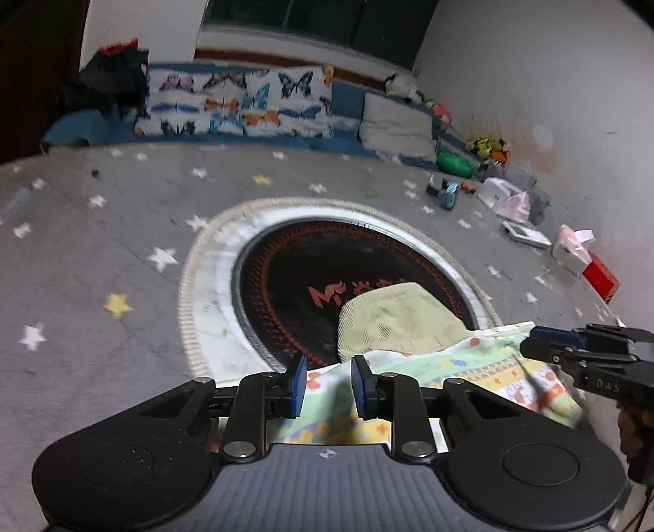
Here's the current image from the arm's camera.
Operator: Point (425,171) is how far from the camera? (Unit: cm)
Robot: 61.6 centimeters.
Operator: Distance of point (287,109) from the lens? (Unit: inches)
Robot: 61.9 inches.
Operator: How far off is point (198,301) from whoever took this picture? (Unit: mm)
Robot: 208 millimeters.
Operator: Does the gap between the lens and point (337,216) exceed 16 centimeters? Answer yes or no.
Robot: Yes.
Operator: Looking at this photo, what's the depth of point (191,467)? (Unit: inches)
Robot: 2.0 inches.
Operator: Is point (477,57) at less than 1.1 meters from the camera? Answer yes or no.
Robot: No.
